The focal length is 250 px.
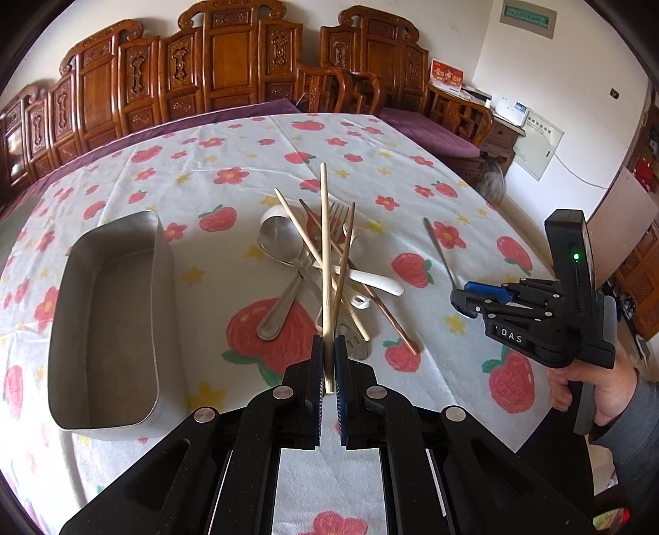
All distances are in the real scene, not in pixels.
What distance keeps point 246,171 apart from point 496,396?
0.448m

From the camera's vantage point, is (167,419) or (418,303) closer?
(167,419)

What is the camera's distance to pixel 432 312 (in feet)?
0.799

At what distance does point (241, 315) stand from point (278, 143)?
14.68 inches

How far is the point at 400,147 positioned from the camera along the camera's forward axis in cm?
50.6

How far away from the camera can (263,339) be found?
204 millimetres

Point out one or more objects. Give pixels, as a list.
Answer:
- metal tray (111, 313)

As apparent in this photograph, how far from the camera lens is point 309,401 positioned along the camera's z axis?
2.83 inches

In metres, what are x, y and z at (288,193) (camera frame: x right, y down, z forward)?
(-0.056, -0.121, 0.333)

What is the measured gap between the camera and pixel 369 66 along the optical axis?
3.310ft

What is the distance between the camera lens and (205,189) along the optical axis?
0.323 metres

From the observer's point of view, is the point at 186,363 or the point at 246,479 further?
the point at 186,363

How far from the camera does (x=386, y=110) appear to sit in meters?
1.094

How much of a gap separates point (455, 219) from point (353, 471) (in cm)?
36.2

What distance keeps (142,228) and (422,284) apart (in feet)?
1.032

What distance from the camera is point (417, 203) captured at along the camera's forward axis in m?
0.362

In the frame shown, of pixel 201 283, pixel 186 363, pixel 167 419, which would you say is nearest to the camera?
pixel 167 419

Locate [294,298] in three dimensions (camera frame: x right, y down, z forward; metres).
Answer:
(-0.032, 0.017, 0.234)
